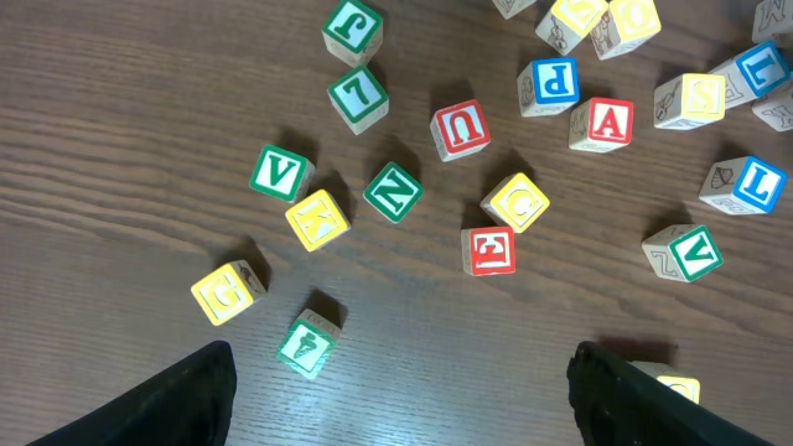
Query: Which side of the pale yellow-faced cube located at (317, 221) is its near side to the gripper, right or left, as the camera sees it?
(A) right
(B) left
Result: A
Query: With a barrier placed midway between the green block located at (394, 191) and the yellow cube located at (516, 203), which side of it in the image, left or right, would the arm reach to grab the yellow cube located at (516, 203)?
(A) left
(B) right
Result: B
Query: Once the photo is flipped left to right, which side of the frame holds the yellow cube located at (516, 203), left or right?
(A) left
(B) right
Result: A
